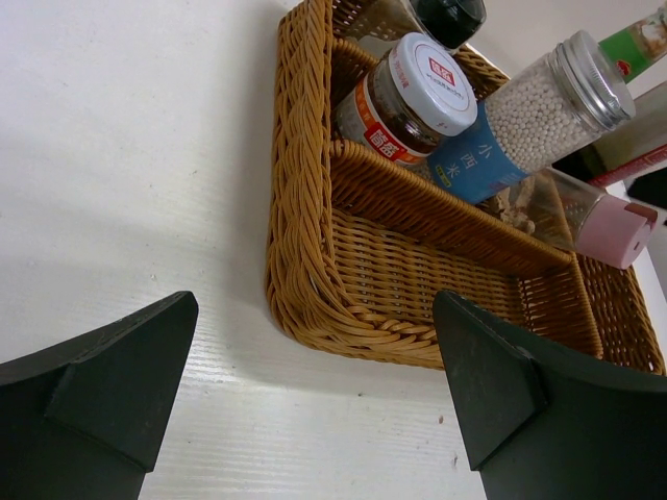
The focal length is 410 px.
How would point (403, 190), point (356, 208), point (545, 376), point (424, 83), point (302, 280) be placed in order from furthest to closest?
1. point (356, 208)
2. point (403, 190)
3. point (424, 83)
4. point (302, 280)
5. point (545, 376)

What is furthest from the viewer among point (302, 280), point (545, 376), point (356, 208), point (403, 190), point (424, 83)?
point (356, 208)

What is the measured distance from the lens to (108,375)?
3.66 inches

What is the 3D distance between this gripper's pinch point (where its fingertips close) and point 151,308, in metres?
0.06

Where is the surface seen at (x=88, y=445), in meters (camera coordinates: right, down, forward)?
(-0.050, 0.040, 0.085)

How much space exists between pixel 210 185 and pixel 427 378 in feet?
0.63

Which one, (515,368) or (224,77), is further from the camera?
(224,77)

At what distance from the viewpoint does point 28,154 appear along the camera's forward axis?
0.19 m

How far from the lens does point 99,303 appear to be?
182mm

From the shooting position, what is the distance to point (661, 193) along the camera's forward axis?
230 millimetres

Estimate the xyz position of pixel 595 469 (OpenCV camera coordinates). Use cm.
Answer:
(4.3, 3.4, 6.3)

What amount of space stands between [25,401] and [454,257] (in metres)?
0.31

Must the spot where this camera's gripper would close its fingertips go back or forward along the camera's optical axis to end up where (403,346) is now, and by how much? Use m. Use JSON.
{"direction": "forward", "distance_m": 0.044}

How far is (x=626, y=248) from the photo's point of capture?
0.29m

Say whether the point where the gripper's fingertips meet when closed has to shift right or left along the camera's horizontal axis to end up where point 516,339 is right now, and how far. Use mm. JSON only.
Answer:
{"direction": "right", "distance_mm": 49}

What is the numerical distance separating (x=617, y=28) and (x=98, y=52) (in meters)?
0.66

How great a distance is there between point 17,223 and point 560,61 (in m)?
0.28

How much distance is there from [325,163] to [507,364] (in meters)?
0.15

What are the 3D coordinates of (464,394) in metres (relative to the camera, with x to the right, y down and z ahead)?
(0.040, 0.040, 0.117)

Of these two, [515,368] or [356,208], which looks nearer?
[515,368]

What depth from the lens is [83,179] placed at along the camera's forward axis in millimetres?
197

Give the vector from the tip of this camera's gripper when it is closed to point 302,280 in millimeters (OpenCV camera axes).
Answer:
(-6, -5, 34)

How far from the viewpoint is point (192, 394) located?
0.19 meters

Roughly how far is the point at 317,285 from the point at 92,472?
0.11 meters

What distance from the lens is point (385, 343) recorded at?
0.19 m

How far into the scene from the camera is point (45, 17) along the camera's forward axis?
215mm
